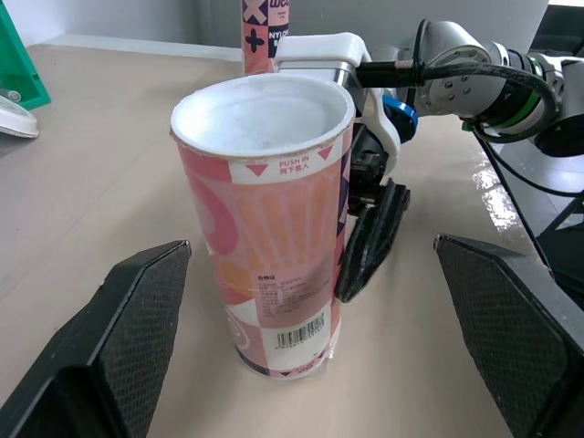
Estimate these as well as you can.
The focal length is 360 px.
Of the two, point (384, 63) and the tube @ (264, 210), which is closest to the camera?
The tube @ (264, 210).
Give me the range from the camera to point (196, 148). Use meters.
0.111 m.
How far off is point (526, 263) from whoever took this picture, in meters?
0.072 m.
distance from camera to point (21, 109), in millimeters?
380 mm.
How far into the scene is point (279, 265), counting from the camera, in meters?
0.138 m.
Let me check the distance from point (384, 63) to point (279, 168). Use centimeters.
11.2 cm.
